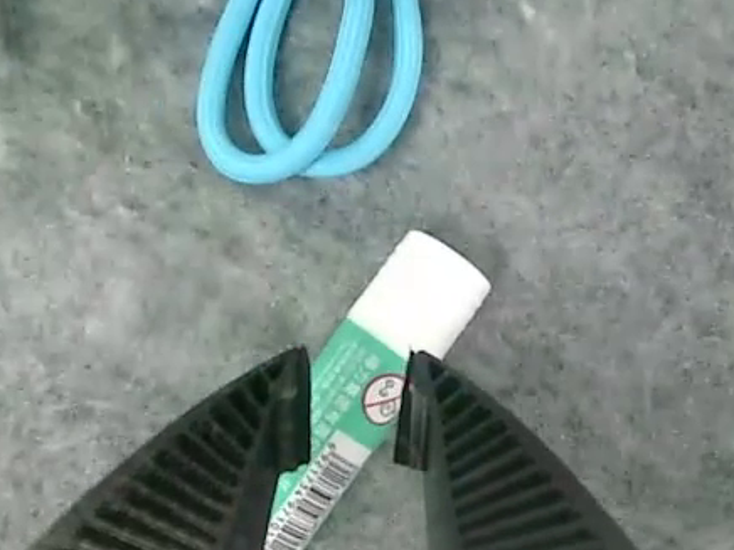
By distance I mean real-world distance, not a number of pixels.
Measure the spot at pixel (212, 167) to the spot at pixel (596, 89), straight line. Tell me briefly.

About 8.4 cm apart.

If I'm looking through this camera, how far away is the spot at pixel (248, 101)? Answer in a sentence.

I'd estimate 15.3 cm.

how far is it the spot at pixel (345, 421) to the spot at pixel (59, 323)
Answer in a sentence.

I'd say 6.1 cm.

What is the distance between the camera and the spot at pixel (345, 421)? Tell me briefly.

Around 13.6 cm.

How far from the camera would you say the spot at pixel (14, 424) is? Tell me briefly.

14.9 cm from the camera.

The spot at pixel (248, 101) to the spot at pixel (170, 256), how far? Answer in a sentence.

They're about 3.5 cm apart.

Checking: how far is the spot at pixel (596, 89) from my camera right now? Answer in a sentence.

The depth is 16.3 cm.

